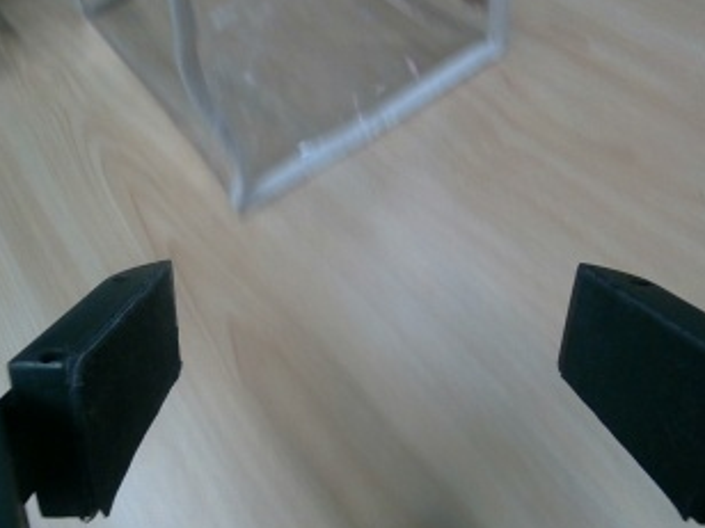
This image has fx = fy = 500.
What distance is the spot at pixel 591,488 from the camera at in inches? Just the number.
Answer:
7.7
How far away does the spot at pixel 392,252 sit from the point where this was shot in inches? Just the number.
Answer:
10.0
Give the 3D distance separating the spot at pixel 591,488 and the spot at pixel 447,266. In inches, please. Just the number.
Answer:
4.3
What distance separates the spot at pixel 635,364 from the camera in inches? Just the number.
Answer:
3.2
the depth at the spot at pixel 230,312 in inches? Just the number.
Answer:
9.4
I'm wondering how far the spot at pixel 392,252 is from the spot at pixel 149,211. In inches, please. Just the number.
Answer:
5.3
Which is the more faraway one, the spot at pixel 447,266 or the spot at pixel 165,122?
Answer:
spot at pixel 165,122
